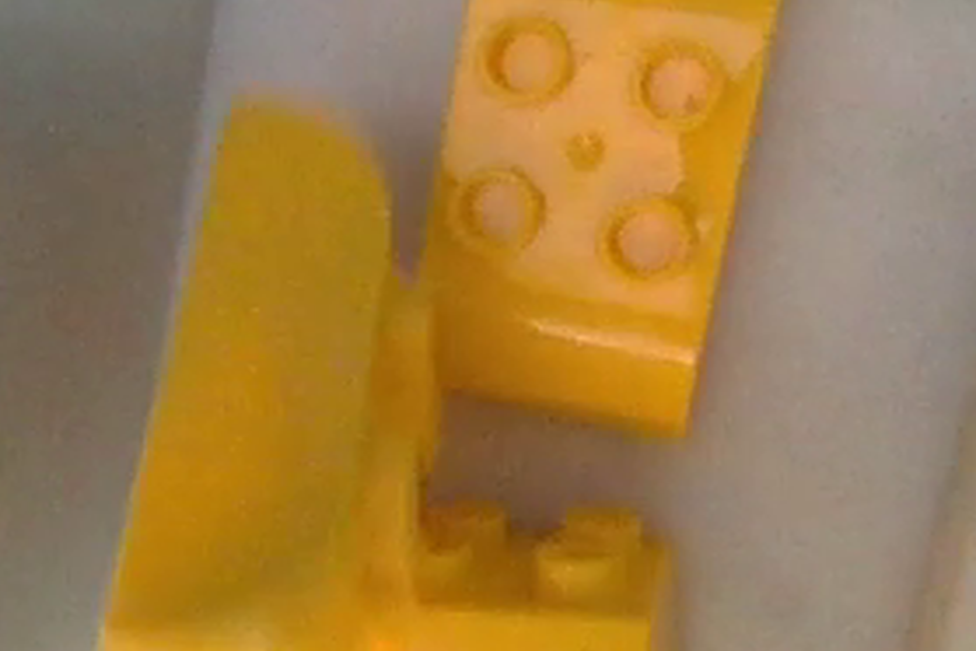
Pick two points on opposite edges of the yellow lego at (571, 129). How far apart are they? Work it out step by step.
True span ≈ 3.1 cm
Edge pixels: (451, 103), (738, 167)
Span in pixels = sqrt((738 - 451)^2 + (167 - 103)^2) = 294 px
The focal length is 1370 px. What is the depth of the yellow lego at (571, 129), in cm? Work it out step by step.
Depth = focal length * true span / span in pixels = 1370 * 3.1 / 294 = 14.4 cm
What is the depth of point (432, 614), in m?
0.14
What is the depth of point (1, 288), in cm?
14.8
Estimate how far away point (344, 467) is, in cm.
12.4
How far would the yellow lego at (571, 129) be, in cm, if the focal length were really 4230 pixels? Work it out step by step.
Depth = focal length * true span / span in pixels = 4230 * 3.1 / 294 = 44.6 cm
